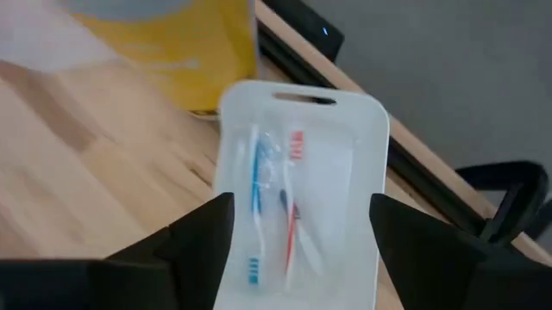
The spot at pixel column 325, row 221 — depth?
I'd estimate 10.6 in.
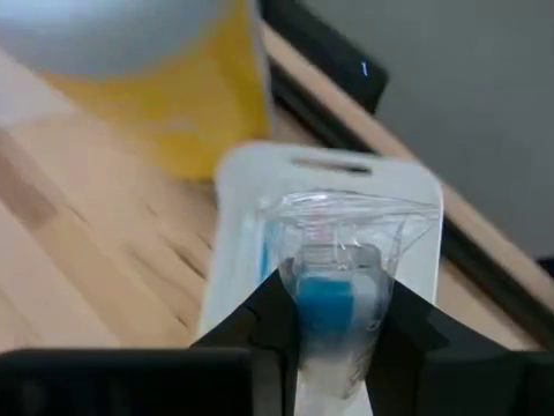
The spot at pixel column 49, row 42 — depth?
I'd estimate 4.8 in.
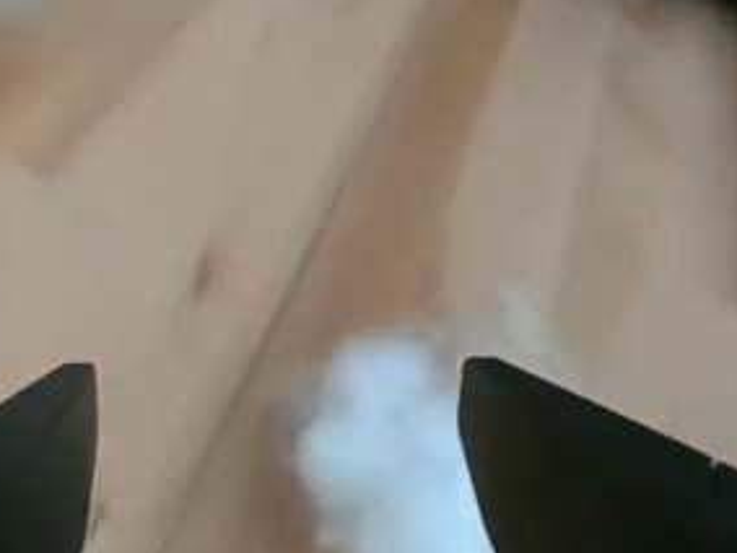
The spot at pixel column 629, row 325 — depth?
I'd estimate 12.6 in.
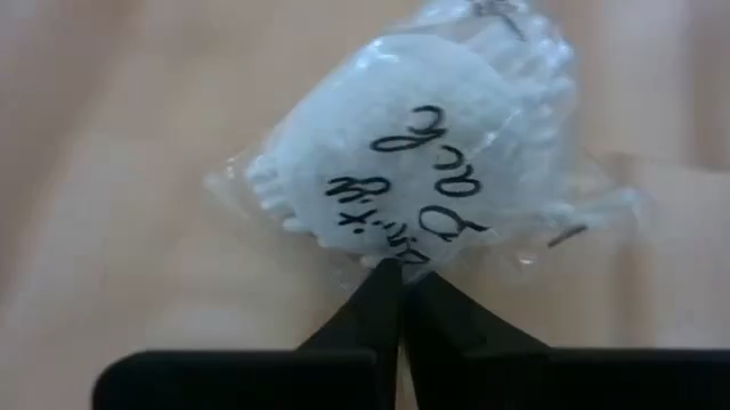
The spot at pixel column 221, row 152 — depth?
I'd estimate 5.0 in.
